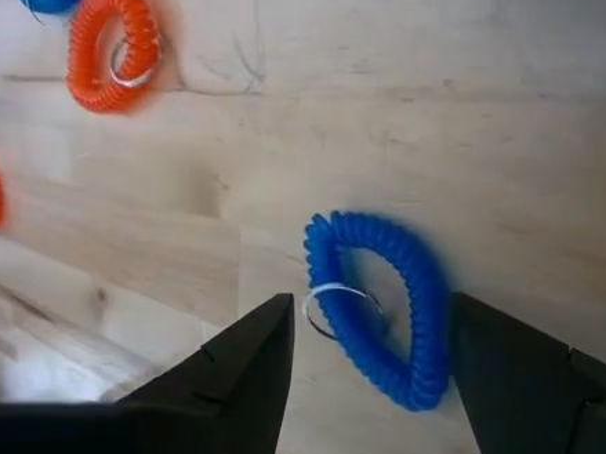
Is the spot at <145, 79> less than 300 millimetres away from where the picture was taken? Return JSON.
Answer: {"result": true}
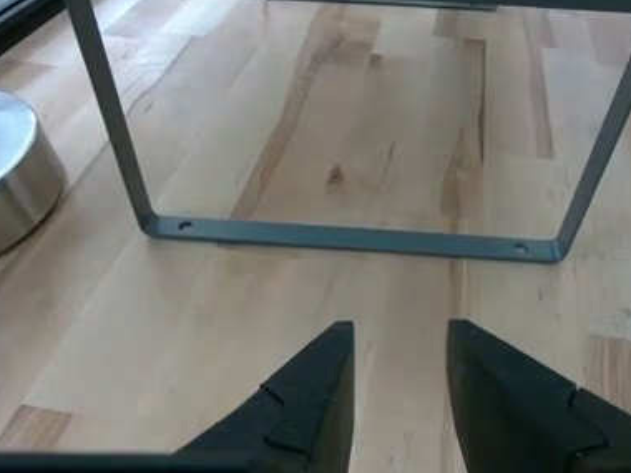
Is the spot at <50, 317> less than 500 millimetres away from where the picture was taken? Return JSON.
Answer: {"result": true}
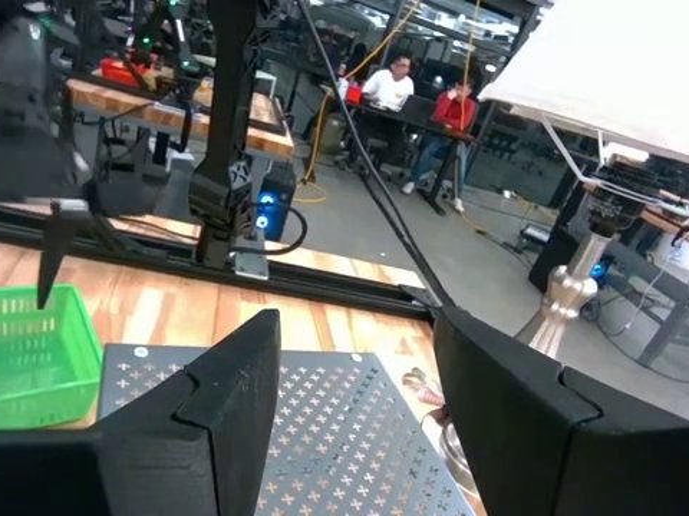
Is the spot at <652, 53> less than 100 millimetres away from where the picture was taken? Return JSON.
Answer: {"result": false}
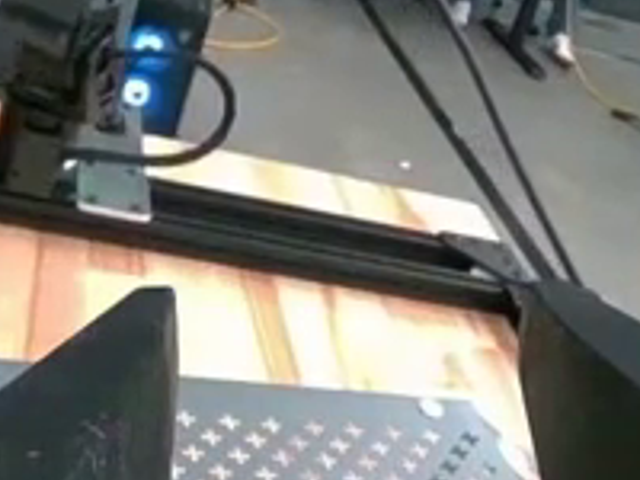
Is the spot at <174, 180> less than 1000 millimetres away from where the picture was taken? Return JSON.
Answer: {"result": true}
